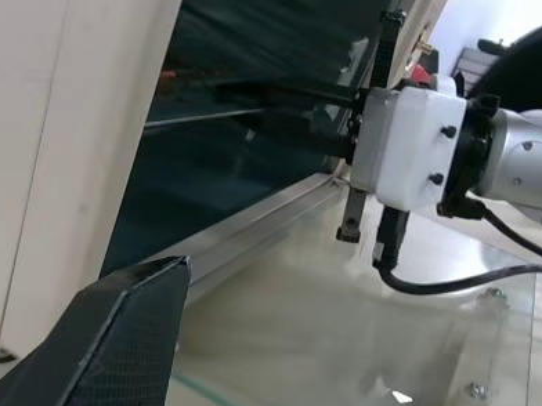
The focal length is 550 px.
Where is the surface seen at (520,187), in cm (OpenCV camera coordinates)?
(12.3, -0.8, 25.7)

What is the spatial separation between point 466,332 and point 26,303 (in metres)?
0.241

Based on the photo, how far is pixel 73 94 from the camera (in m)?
0.163

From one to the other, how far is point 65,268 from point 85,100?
5.6 centimetres

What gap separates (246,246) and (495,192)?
134 millimetres

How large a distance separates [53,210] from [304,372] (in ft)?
0.457

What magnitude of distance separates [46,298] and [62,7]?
0.094 meters

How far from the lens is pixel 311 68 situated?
0.398m

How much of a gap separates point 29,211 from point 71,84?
47 mm

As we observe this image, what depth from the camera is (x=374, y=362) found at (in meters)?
0.273

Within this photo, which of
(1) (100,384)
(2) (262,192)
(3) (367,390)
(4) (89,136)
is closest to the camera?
(1) (100,384)

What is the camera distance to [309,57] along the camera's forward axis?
39.1cm

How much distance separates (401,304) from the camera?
1.078ft

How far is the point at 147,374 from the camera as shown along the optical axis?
0.260 ft

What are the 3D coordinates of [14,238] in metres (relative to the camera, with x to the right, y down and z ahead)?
(-0.085, 0.012, 0.191)

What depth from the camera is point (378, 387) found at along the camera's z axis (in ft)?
0.846

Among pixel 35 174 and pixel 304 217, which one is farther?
pixel 304 217

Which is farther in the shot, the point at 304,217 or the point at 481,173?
the point at 304,217

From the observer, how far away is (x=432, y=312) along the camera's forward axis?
0.329 m

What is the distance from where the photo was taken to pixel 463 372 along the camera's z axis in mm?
280

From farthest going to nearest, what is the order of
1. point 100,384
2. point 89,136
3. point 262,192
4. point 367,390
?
1. point 262,192
2. point 367,390
3. point 89,136
4. point 100,384

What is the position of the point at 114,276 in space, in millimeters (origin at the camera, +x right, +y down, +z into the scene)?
(-25, 12, 89)

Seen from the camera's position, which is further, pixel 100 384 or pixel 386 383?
pixel 386 383
